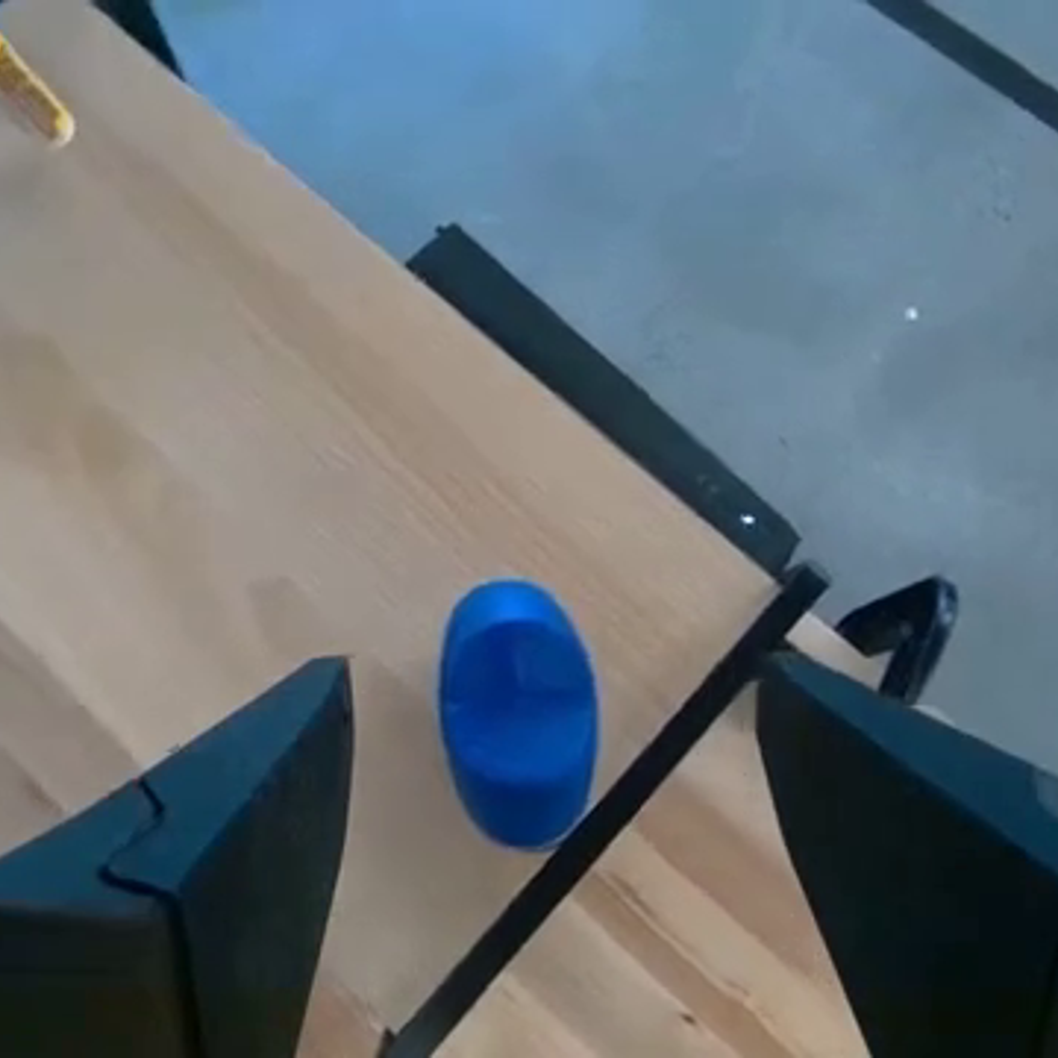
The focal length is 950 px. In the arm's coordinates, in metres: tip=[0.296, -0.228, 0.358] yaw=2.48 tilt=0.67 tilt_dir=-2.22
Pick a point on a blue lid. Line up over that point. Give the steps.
Blue lid: pixel (515, 692)
Going straight down, the gripper lands at: (528, 770)
Offset right in the image ≈ -0.003 m
Offset up in the image ≈ 0.020 m
Image right, in the arm's axes = (cos(yaw), sin(yaw)) = (cos(2.48), sin(2.48)) = (-0.789, 0.614)
Image up, in the arm's axes = (-sin(yaw), cos(yaw)) = (-0.614, -0.789)
Move = offset right × image right + offset up × image up = -0.003 × (-0.789, 0.614) + 0.020 × (-0.614, -0.789) = (-0.010, -0.018) m
New position = tip + move = (0.296, -0.228) + (-0.010, -0.018) = (0.286, -0.246) m
Distance to move = √((-0.010)² + (-0.018)²) = 0.021 m
Lined up before moving (within 0.02 m)? 0.021 ≥ 0.02, so no
